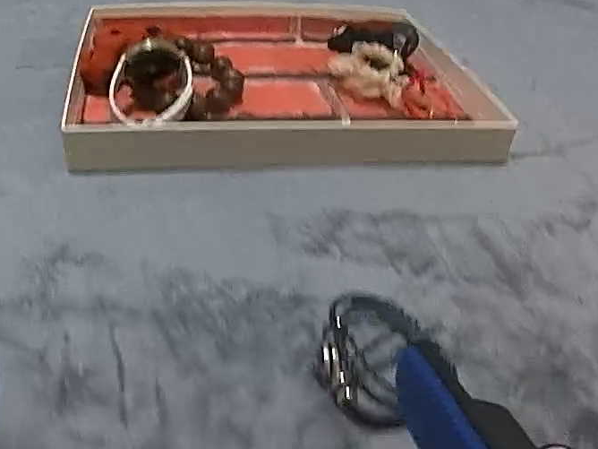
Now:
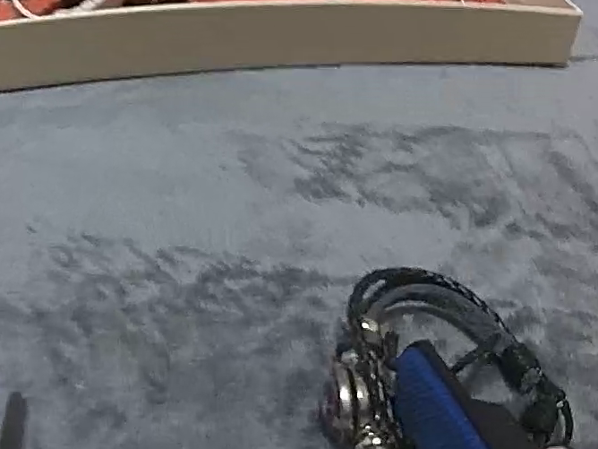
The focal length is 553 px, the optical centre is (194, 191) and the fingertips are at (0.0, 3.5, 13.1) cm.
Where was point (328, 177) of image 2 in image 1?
[322, 241]
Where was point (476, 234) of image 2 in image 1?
[412, 279]
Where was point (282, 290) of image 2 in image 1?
[293, 305]
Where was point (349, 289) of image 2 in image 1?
[329, 307]
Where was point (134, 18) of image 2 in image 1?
[202, 133]
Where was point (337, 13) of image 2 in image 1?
[334, 133]
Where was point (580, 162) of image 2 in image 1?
[497, 236]
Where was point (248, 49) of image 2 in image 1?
[274, 153]
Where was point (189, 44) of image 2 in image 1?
[236, 149]
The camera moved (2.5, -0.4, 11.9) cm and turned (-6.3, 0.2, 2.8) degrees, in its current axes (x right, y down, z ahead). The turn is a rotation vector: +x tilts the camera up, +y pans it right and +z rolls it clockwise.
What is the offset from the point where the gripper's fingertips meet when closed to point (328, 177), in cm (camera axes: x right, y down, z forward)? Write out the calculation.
In image 1: (322, 241)
Lens distortion: small
With the camera's turn undone = (322, 241) rotated by (6.3, -0.2, -2.8) degrees = (320, 174)
Disparity in x = 320 - 328 = -8 px, too small to triangulate
Estimated depth: about 18.8 cm
Right of the camera = (x - centre x) * depth / focal length = (328 - 194) * 18.8 / 553 = 4.6 cm
Down from the camera = (y - centre y) * depth / focal length = (177 - 191) * 18.8 / 553 = -0.5 cm
From the fingertips = (right, down, depth) - fingertips = (4.6, -0.5, 18.8) - (0.0, 3.5, 13.1) = (4.6, -4.0, 5.7) cm
If I closed now, would that point be between the fingertips? no
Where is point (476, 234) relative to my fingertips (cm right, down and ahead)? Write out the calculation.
In image 1: (412, 279)
Lens distortion: too large to triangulate
Estimated depth: about 16.8 cm
Right of the camera: about 9.5 cm
Down from the camera: about 1.4 cm
From the fingertips = (right, down, depth) - fingertips = (9.5, 1.4, 16.8) - (0.0, 3.5, 13.1) = (9.5, -2.1, 3.7) cm
If I closed now, would that point be between the fingertips? no
